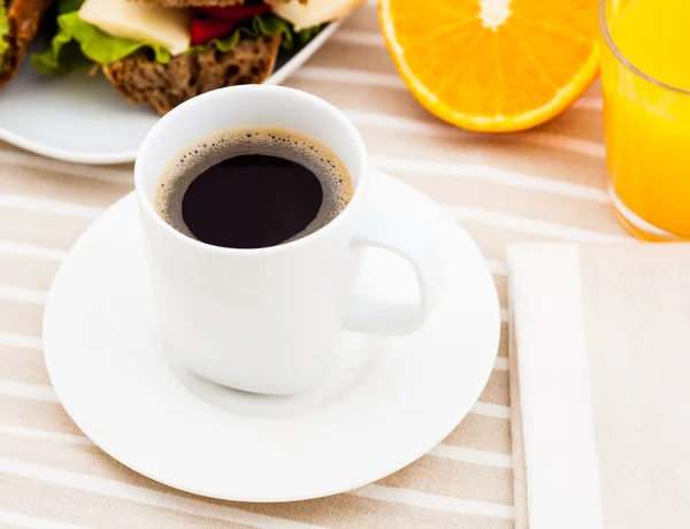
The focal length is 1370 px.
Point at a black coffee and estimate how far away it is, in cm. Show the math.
Location: (254, 189)
Edges: (155, 198), (351, 179)
Size in pixels = √((351 − 155)² + (198 − 179)²) = 197 px
True size ≈ 6.1 cm
Distance = focal length × true size ÷ size in pixels = 1370 × 6.1 ÷ 197 = 42.4 cm
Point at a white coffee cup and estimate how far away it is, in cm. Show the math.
Location: (273, 283)
Edges: (211, 92), (316, 380)
Size in pixels = √((316 − 211)² + (380 − 92)²) = 307 px
True size ≈ 9.1 cm
Distance = focal length × true size ÷ size in pixels = 1370 × 9.1 ÷ 307 = 40.6 cm
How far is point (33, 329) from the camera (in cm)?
47.6
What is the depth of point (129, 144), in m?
0.529
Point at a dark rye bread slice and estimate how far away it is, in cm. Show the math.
Location: (192, 73)
Edges: (116, 86), (277, 54)
Size in pixels = √((277 − 116)² + (86 − 54)²) = 164 px
True size ≈ 6.5 cm
Distance = focal length × true size ÷ size in pixels = 1370 × 6.5 ÷ 164 = 54.3 cm
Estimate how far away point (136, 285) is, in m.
0.458
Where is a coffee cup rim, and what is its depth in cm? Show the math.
Location: (213, 99)
Edges: (135, 175), (367, 163)
Size in pixels = √((367 − 135)² + (175 − 163)²) = 232 px
True size ≈ 6.9 cm
Distance = focal length × true size ÷ size in pixels = 1370 × 6.9 ÷ 232 = 40.7 cm
